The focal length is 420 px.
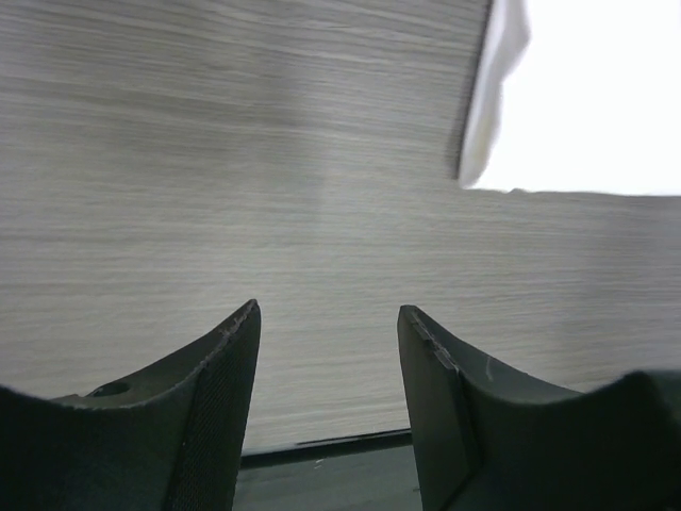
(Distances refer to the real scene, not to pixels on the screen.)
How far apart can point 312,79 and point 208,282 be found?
11.9 cm

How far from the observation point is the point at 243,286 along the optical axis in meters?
0.24

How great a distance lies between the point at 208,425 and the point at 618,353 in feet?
1.37

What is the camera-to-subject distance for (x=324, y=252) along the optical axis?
0.794 feet

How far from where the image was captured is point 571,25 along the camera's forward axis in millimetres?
215

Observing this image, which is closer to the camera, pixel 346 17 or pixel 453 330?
pixel 346 17

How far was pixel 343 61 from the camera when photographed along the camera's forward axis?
0.20 m

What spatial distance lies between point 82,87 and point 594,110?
26.3 centimetres

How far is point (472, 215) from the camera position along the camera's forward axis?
26.2cm

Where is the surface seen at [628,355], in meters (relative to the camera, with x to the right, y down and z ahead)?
(0.272, 0.092, 0.392)

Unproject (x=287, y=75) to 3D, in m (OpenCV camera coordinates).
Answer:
(-0.025, -0.085, 0.193)

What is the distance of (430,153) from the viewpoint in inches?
9.20

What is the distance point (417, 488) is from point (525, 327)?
185 millimetres

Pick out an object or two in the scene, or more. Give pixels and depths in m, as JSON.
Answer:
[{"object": "white shirt", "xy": [597, 96], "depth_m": 0.237}]

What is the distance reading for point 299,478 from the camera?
0.33 metres

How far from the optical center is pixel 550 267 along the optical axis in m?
0.31

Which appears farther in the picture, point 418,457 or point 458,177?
point 458,177

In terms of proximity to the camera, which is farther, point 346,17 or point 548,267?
point 548,267
